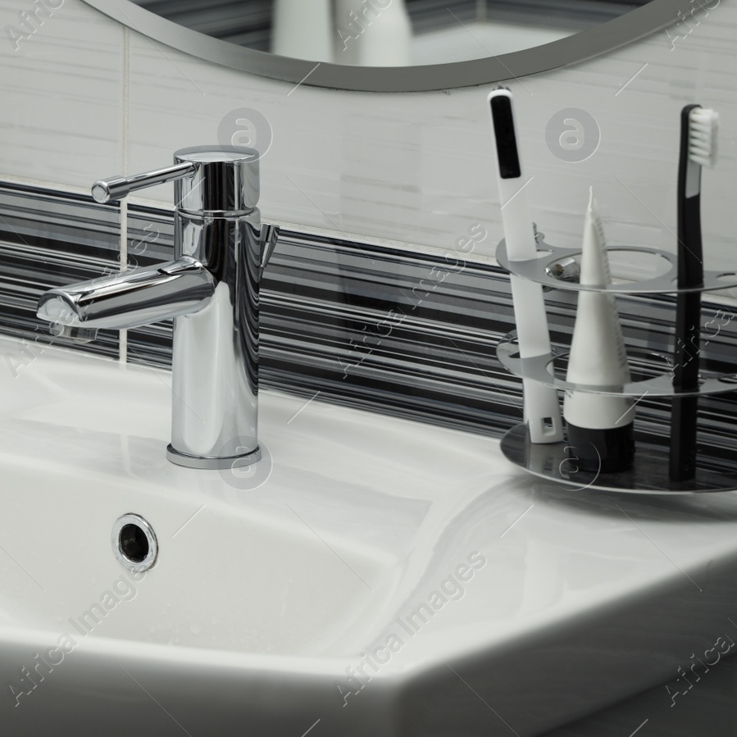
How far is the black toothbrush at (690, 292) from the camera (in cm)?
200.9
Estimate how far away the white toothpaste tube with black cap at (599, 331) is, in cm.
202.0
